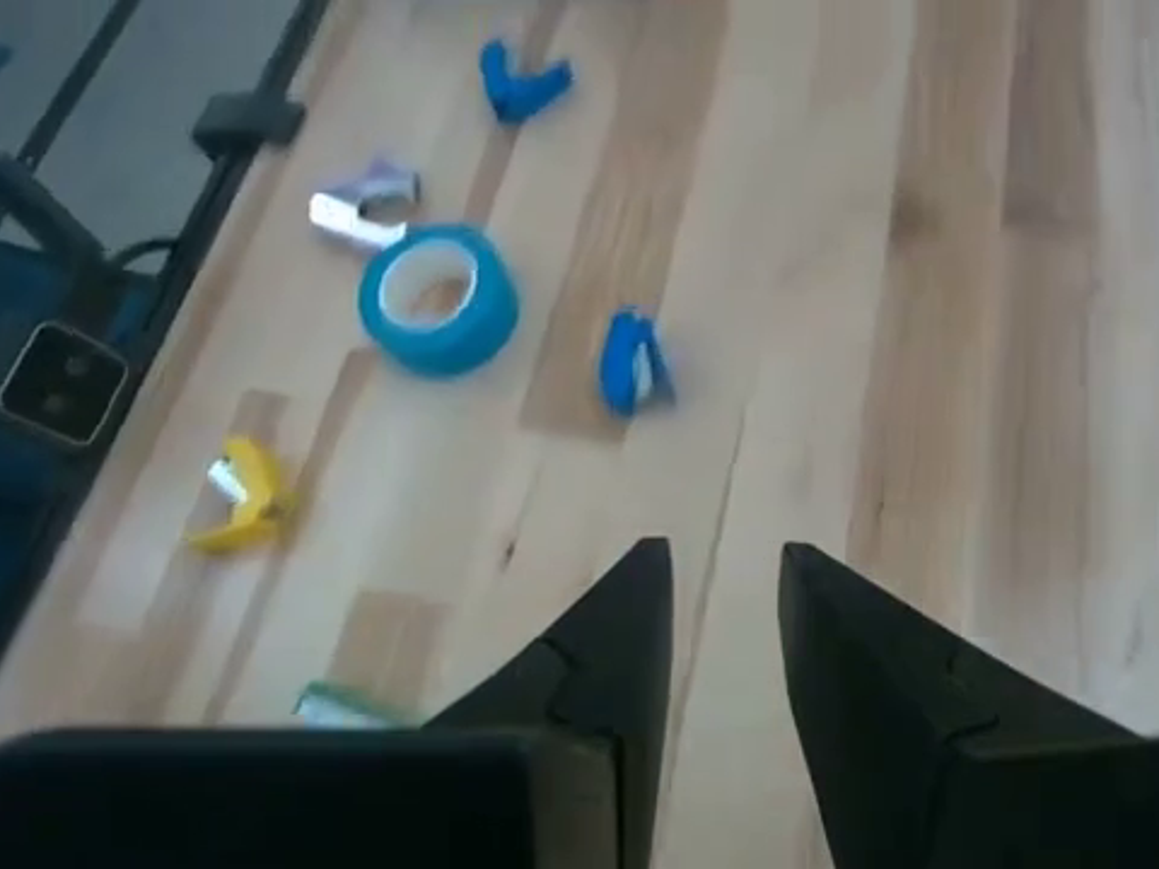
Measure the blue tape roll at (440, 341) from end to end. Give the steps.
Physical size ~ 6.0 cm
Opposite edges: (388, 351), (492, 247)
Apparent size = sqrt((492 - 388)**2 + (351 - 247)**2) = 147 px
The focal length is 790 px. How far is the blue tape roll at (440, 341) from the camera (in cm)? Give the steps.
Distance from the camera = focal length * physical size / apparent size = 790 * 6.0 / 147 = 32.2 cm
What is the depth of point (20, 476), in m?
0.346
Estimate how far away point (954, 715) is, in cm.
6.0
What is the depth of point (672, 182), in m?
0.353
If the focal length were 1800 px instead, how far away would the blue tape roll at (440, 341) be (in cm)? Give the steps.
Distance from the camera = focal length * physical size / apparent size = 1800 * 6.0 / 147 = 73.5 cm
